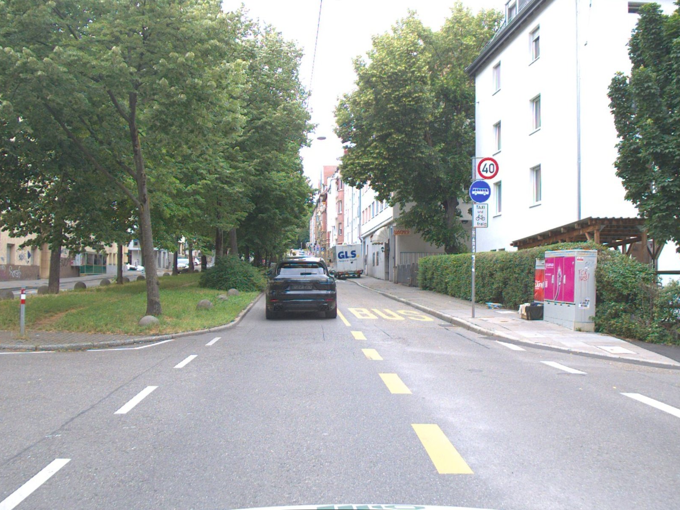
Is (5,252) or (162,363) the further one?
(5,252)

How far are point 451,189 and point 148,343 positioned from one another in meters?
27.9

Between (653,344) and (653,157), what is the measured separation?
4075 mm

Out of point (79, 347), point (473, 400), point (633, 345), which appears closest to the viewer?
point (473, 400)

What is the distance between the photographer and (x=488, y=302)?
2484 centimetres

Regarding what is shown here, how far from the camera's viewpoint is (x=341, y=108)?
39.3 metres

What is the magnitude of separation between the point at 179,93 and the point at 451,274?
1872cm

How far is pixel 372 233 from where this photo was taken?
194 feet

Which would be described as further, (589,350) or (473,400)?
(589,350)

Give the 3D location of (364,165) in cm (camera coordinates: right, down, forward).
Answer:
(128, -458, 3663)

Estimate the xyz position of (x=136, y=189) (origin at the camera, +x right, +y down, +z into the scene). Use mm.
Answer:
(-5276, -1624, 17755)

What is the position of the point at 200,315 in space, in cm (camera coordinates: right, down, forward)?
(-353, 146, 1735)

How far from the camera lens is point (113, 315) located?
1603cm

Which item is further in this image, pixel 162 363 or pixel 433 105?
pixel 433 105

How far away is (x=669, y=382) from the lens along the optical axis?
31.8 feet

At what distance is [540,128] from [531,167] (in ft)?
5.74

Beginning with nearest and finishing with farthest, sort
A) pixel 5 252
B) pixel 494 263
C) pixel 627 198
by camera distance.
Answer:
pixel 627 198 < pixel 494 263 < pixel 5 252

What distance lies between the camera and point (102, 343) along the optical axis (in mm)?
13539

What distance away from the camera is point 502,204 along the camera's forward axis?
32.5 metres

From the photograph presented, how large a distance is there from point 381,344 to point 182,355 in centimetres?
397

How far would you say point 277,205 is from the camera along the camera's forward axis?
163ft

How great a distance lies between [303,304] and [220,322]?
2.39 metres

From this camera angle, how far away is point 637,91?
15.4 meters
